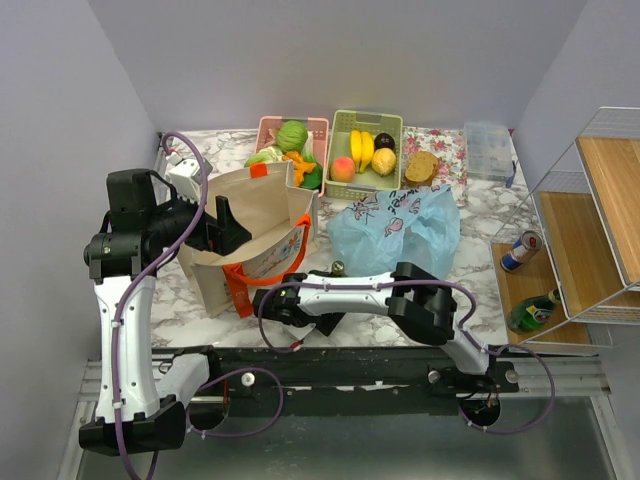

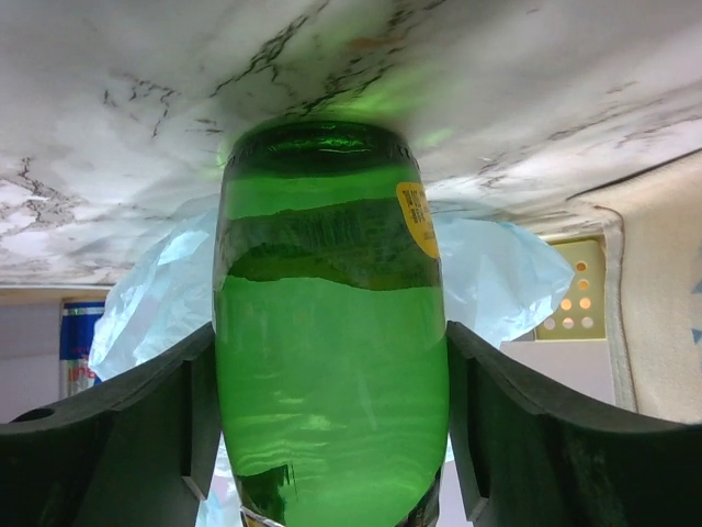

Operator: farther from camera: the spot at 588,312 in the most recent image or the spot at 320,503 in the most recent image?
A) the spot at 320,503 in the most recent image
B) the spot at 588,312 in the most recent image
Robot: B
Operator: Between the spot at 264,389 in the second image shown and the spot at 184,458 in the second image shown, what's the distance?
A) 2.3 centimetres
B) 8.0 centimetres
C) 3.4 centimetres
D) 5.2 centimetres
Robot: A
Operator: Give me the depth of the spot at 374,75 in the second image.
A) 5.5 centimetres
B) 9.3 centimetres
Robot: B
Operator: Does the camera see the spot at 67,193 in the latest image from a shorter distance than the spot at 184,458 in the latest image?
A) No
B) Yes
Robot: A
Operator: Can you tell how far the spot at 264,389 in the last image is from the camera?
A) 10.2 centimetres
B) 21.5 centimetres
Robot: A
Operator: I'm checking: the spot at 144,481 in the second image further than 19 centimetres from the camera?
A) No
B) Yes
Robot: A
